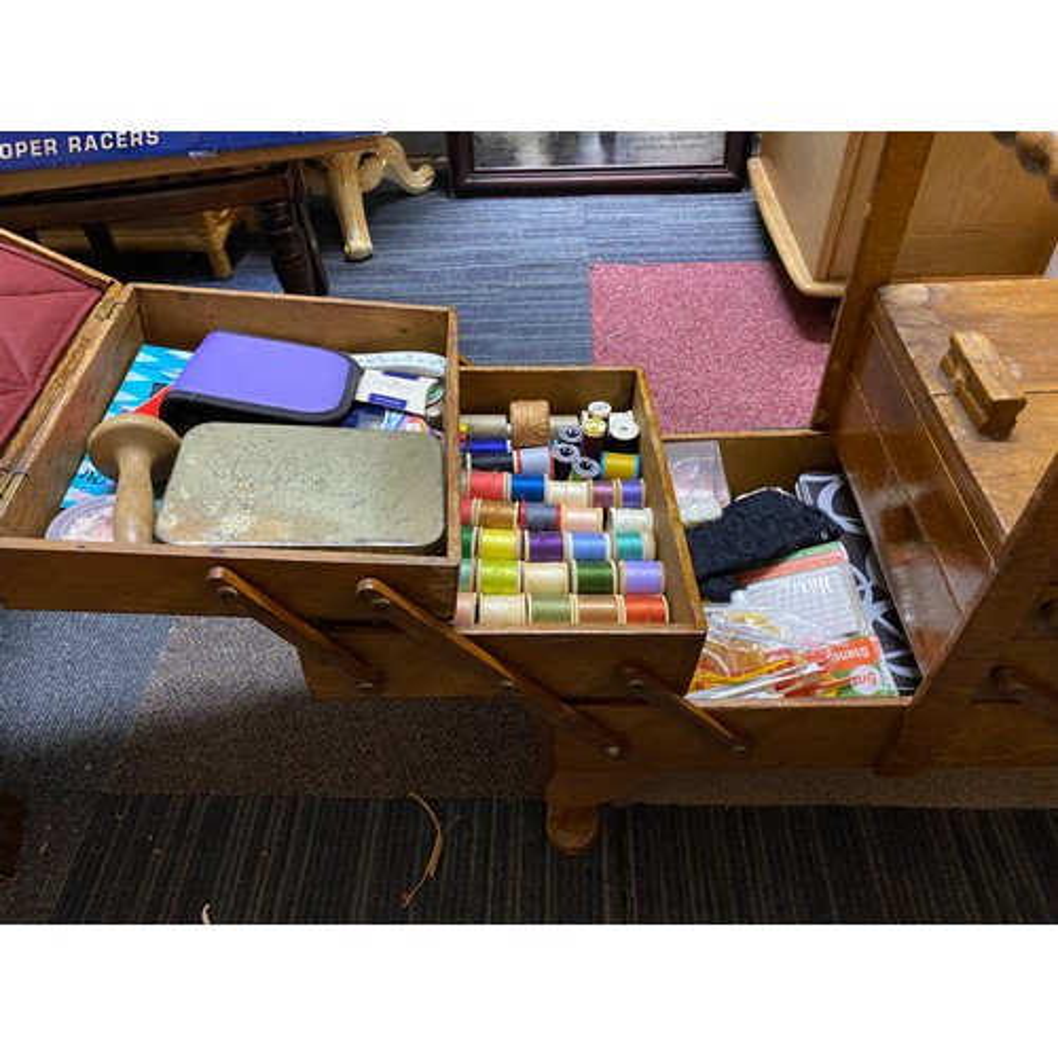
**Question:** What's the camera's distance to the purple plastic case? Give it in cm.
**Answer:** 98.2 cm.

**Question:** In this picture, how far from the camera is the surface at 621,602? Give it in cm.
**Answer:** Looks like 95.3 cm.

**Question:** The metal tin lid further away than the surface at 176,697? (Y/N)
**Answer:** N.

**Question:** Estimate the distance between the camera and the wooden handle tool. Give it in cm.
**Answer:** Maybe 90.8 cm.

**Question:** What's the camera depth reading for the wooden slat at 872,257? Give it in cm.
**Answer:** I'd say 102.5 cm.

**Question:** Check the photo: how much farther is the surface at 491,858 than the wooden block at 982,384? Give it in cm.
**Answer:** It's 16.3 cm deeper.

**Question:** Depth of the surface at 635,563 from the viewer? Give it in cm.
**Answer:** About 98.3 cm.

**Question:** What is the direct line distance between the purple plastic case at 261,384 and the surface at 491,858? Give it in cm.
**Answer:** They're about 39.3 cm apart.

